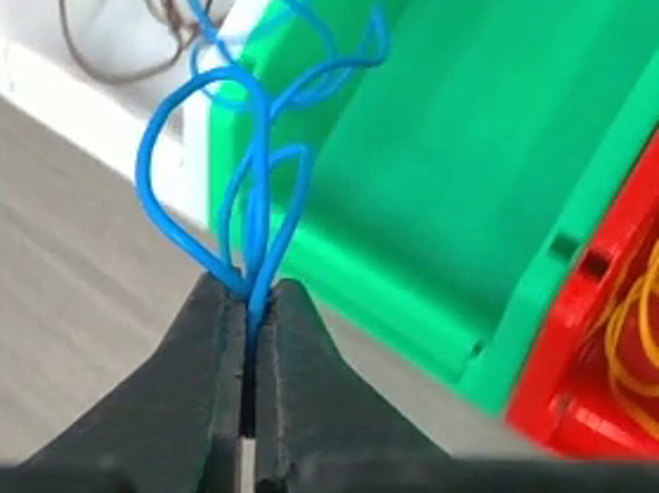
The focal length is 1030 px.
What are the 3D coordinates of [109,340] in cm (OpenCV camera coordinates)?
(-8.9, 3.8, 41.3)

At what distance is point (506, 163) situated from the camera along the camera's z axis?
368 mm

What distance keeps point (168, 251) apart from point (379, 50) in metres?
0.116

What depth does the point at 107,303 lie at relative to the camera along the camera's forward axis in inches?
16.34

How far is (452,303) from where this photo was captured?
1.115ft

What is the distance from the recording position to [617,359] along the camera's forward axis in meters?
0.340

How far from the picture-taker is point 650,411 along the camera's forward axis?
1.115ft

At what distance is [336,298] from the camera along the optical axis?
346 mm

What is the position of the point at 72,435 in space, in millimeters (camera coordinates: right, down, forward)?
(-22, 16, 87)

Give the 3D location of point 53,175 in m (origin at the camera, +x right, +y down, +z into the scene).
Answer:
(-0.118, -0.030, 0.428)

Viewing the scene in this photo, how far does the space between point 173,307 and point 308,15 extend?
0.458ft

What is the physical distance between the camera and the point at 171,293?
406 mm

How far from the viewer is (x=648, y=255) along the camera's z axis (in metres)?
0.323

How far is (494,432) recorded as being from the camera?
0.364 metres

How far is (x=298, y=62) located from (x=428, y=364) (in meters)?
0.107

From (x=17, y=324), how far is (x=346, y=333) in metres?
0.144

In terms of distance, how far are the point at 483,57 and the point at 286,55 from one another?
0.085 m
